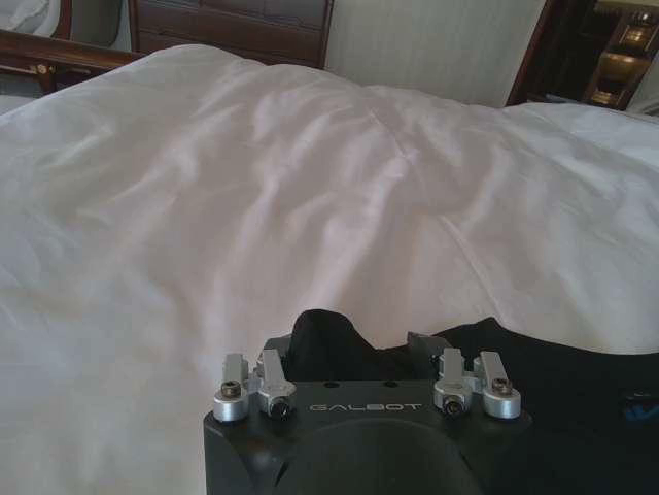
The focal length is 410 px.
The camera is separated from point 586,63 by 2.97 metres.
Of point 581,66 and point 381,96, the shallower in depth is point 381,96.
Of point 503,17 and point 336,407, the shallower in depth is point 336,407.
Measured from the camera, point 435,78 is 3.15 metres away.
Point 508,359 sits 0.26 metres from the camera.
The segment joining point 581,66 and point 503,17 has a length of 0.69 metres.
